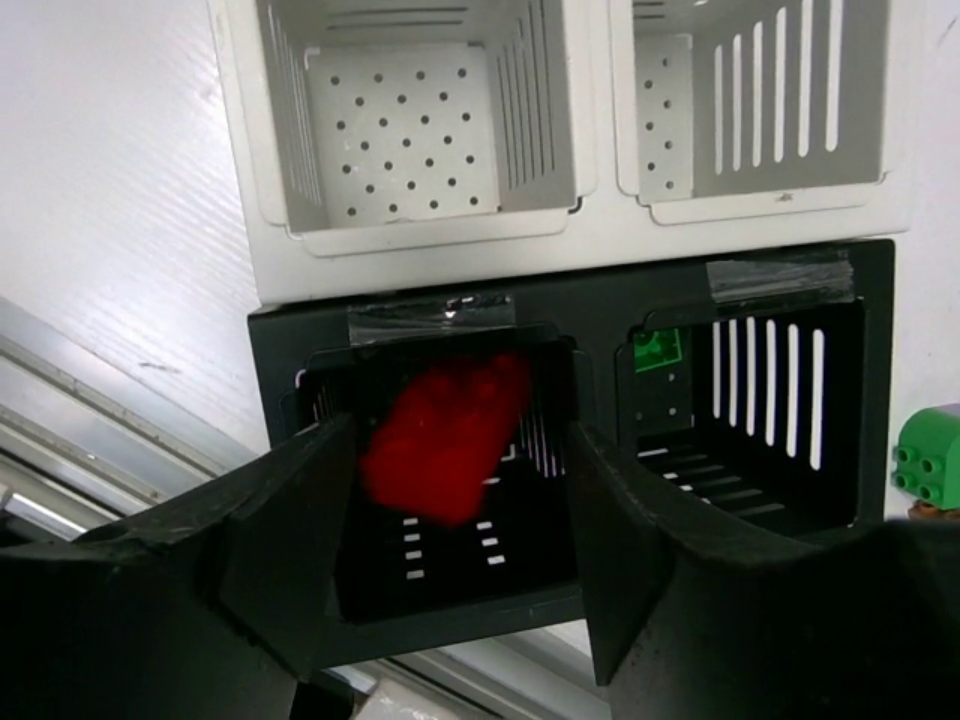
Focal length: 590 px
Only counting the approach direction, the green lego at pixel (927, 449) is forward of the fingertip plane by 3.6 inches.
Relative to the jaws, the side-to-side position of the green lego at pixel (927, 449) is 10.1 inches right.
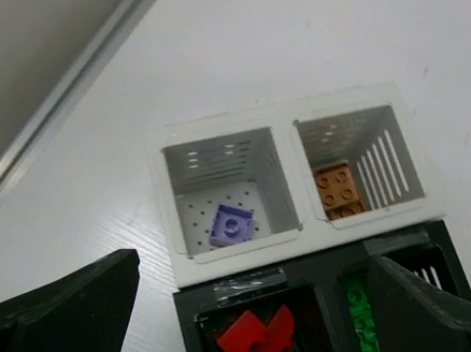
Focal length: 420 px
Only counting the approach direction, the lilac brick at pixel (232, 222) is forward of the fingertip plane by 5.6 inches.
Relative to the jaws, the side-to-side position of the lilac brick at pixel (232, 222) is 1.0 inches left.
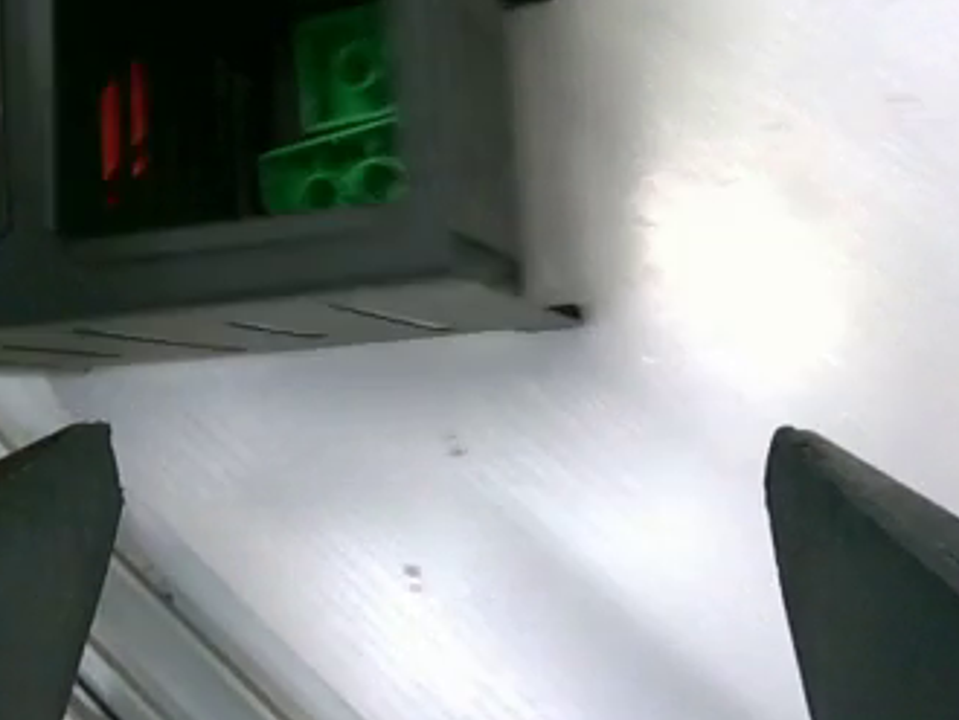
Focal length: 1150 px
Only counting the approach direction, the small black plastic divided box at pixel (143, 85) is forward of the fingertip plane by 5.2 inches.
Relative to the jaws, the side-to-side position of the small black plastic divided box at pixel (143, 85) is 3.0 inches left.
